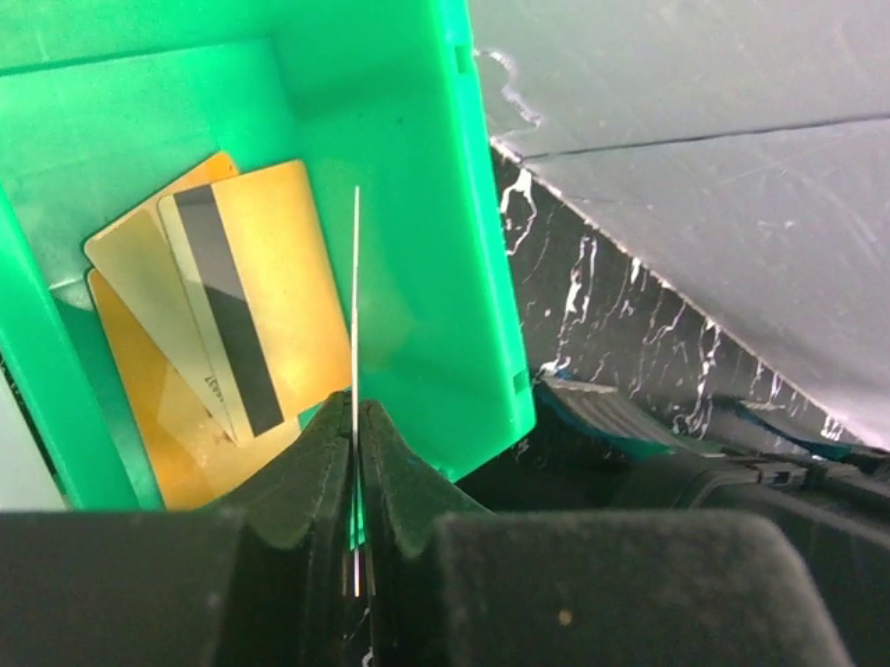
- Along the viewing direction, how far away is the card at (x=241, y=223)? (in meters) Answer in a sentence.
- From where the picture was taken, the card at (x=241, y=223) is about 0.19 meters away.
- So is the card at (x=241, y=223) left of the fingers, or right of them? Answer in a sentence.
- The card at (x=241, y=223) lies to the gripper's left.
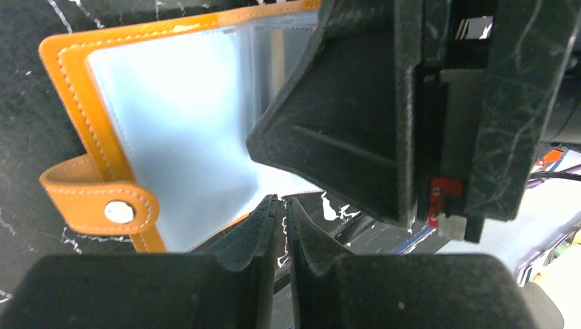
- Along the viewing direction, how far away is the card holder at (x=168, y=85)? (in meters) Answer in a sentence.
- From where the picture was taken, the card holder is about 0.12 meters away.
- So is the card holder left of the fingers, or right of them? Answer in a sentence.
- The card holder lies to the gripper's left.
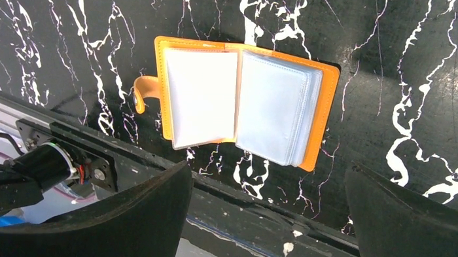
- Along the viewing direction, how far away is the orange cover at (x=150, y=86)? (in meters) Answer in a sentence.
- From where the picture was taken, the orange cover is about 0.25 meters away.
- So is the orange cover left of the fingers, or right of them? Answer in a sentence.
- The orange cover lies to the gripper's left.
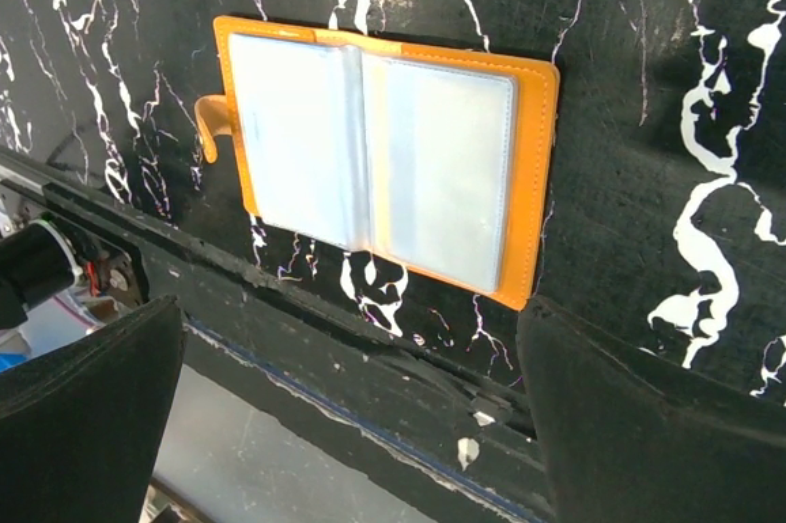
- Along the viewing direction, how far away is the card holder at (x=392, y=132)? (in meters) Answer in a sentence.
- From where the picture was taken, the card holder at (x=392, y=132) is about 0.23 meters away.
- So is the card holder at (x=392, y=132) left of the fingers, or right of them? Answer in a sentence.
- The card holder at (x=392, y=132) lies to the gripper's right.
